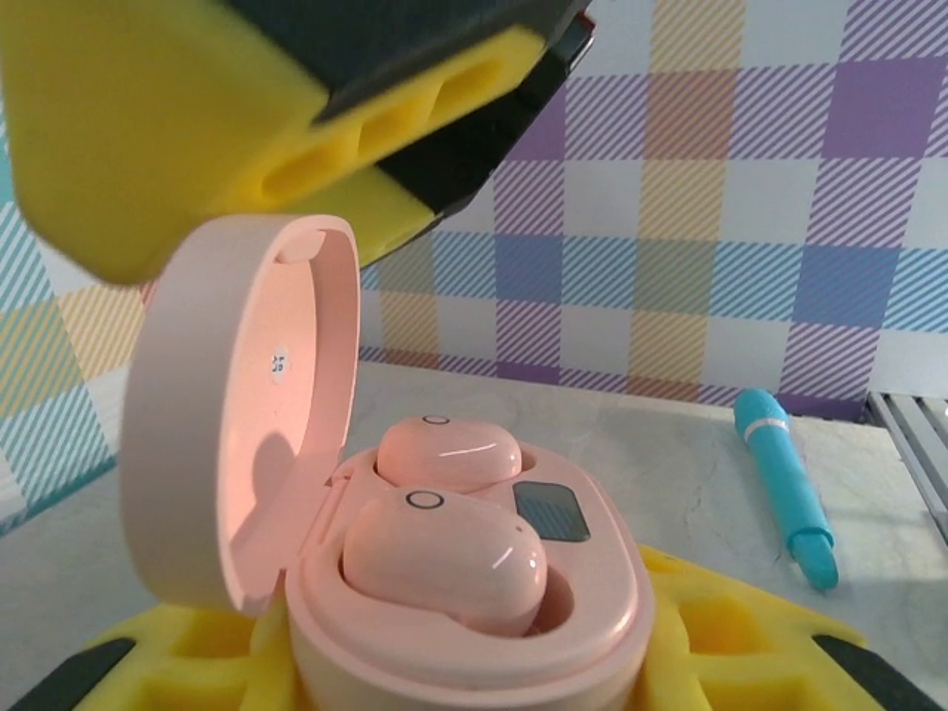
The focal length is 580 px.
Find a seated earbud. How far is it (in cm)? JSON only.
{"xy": [459, 556], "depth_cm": 5.3}
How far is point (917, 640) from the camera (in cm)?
35.2
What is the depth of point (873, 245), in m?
0.596
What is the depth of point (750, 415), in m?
0.542
